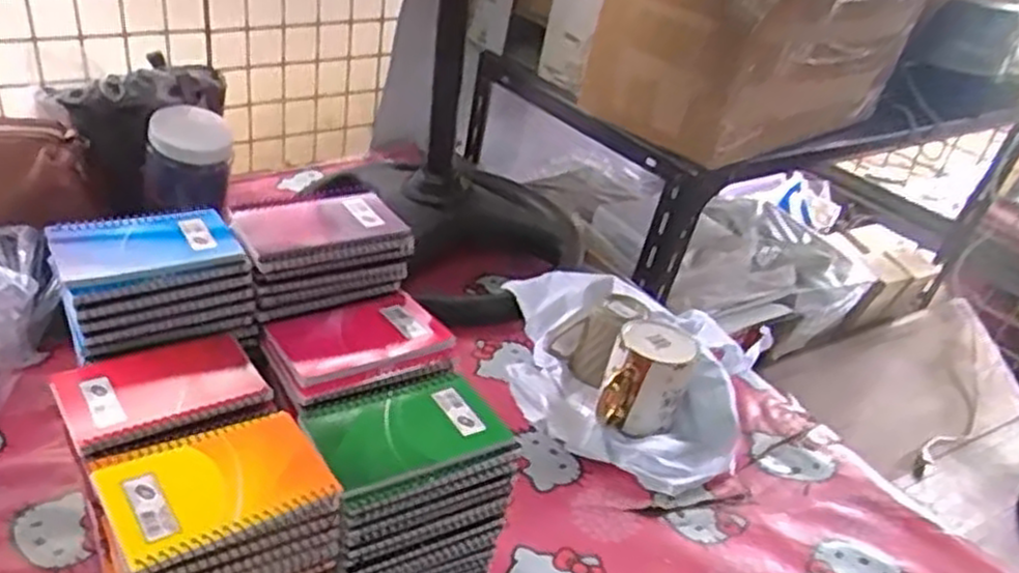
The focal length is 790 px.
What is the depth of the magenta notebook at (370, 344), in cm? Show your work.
Edges: (271, 374), (446, 327)
Actual size ≈ 14.6 cm
Apparent size = √((446 − 271)² + (374 − 327)²) = 181 px
Distance = focal length × actual size / apparent size = 790 × 14.6 / 181 = 63.7 cm
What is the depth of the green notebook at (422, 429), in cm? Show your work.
Edges: (323, 458), (494, 411)
Actual size ≈ 12.5 cm
Apparent size = √((494 − 323)² + (458 − 411)²) = 177 px
Distance = focal length × actual size / apparent size = 790 × 12.5 / 177 = 55.8 cm
